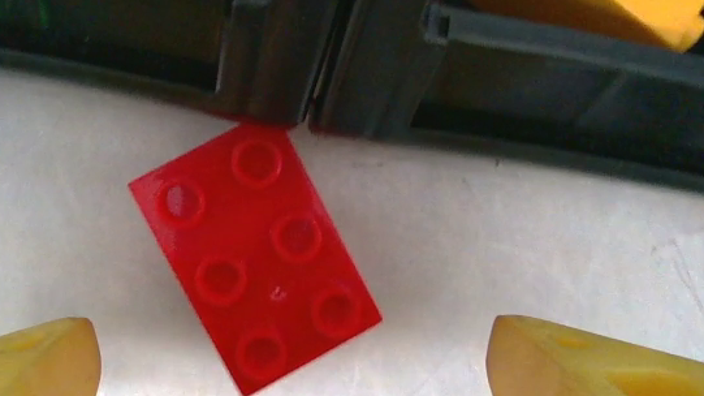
[request] What's the span of the red brick @ (257, 275) along its longest direction (millimetres)? Format: JSON
[reply] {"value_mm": 47}
[request] Let me know whether the red brick @ (257, 275) exceeds 44 millimetres in width. Format: JSON
[reply] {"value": false}
[request] Work out how far the red brick @ (257, 275) is from the camera's viewpoint. I need it in millimetres. Format: JSON
[reply] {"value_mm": 98}
[request] Looking at this photo, what's the depth of the black bins @ (74, 1) (millimetres)? Format: JSON
[reply] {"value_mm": 76}
